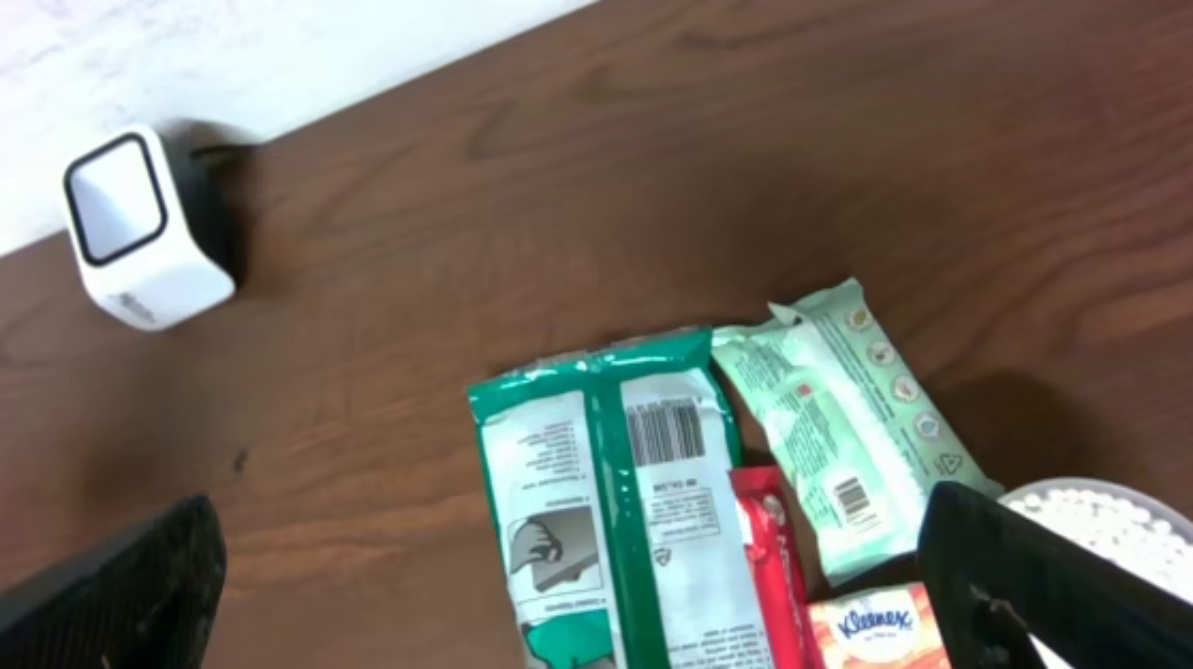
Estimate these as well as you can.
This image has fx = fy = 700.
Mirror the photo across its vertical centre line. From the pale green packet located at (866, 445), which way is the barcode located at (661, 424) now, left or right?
Right.
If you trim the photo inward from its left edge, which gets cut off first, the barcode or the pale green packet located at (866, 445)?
The barcode.
